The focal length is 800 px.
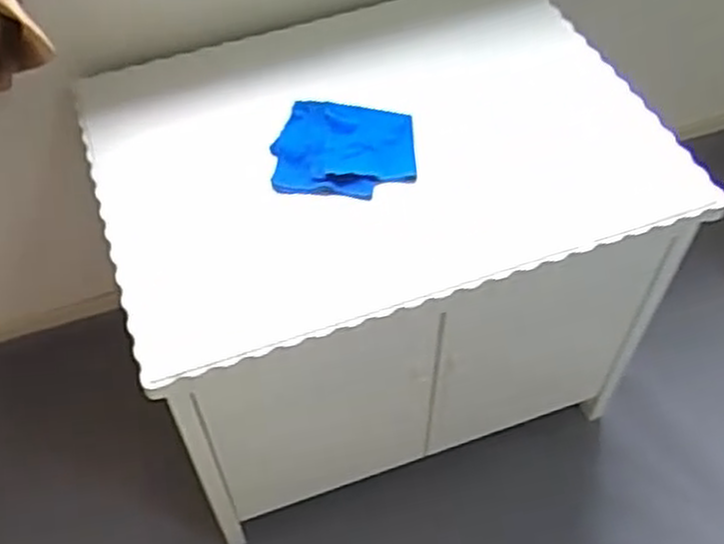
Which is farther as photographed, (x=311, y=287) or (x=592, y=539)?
(x=592, y=539)

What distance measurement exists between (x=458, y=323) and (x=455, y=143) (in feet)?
0.849

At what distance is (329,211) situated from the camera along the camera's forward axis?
108.0 cm

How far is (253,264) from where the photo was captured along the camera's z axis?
1033mm

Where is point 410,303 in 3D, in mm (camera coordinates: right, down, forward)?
(59, 38, 979)

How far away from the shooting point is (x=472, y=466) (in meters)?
1.393

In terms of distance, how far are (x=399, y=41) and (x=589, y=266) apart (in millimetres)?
509

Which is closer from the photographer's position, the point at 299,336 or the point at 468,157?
the point at 299,336

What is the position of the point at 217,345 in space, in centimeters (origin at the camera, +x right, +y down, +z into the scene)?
(-17.3, 8.8, 94.7)

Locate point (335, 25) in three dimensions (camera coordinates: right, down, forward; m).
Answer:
(-0.045, -0.407, 1.329)

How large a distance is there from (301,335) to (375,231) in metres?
0.183

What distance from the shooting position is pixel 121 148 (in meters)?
1.181

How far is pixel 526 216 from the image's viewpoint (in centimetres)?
104.5

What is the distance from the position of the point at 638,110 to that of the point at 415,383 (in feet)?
1.631

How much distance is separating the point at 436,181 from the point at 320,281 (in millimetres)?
226

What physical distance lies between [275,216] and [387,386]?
29.3cm

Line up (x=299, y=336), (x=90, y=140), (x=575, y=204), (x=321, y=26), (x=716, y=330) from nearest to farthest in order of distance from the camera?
(x=299, y=336) < (x=575, y=204) < (x=90, y=140) < (x=321, y=26) < (x=716, y=330)

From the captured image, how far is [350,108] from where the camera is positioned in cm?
115.1

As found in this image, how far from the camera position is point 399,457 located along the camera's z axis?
1361 mm

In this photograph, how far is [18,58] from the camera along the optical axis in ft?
3.610

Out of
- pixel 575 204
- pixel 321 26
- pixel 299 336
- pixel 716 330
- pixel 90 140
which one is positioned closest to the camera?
pixel 299 336

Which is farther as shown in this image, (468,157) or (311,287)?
(468,157)

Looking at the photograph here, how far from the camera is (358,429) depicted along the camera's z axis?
4.079ft
